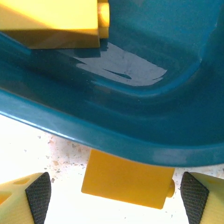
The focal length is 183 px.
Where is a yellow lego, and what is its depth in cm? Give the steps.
Pixel: (126, 179)
Edge pixels: (85, 170), (174, 190)
Size in the image = √((174 − 85)² + (190 − 170)²) = 91 px
True size ≈ 4.3 cm
Depth = focal length × true size / size in the image = 183 × 4.3 / 91 = 8.6 cm
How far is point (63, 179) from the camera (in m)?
0.111
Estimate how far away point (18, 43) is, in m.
0.097
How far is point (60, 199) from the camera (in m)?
0.112
